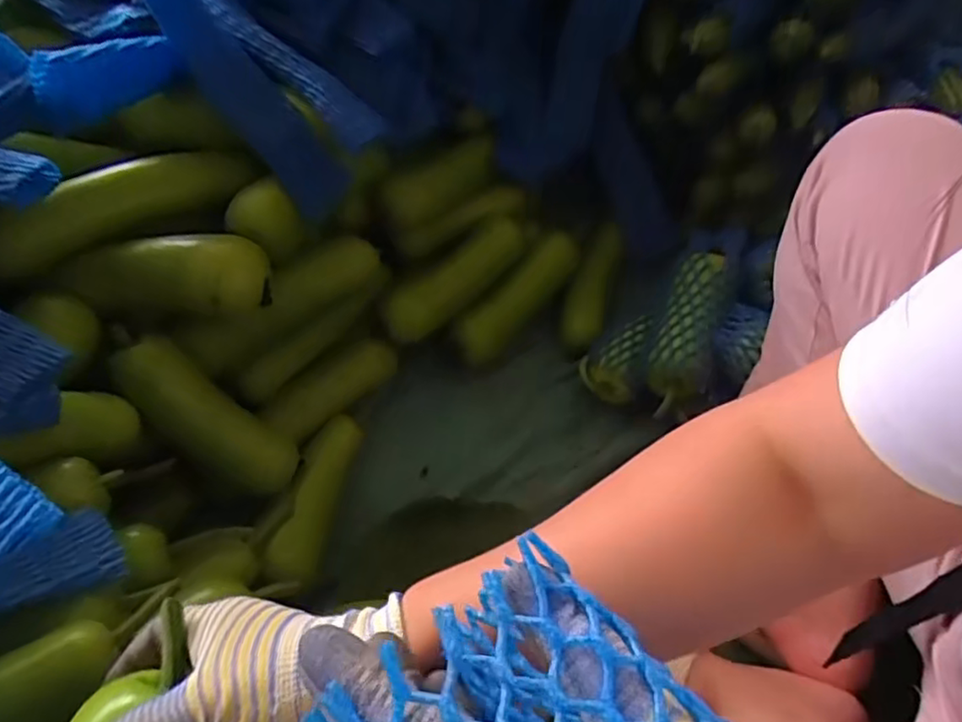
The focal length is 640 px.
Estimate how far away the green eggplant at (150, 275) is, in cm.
54.7
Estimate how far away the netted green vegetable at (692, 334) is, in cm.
67.5
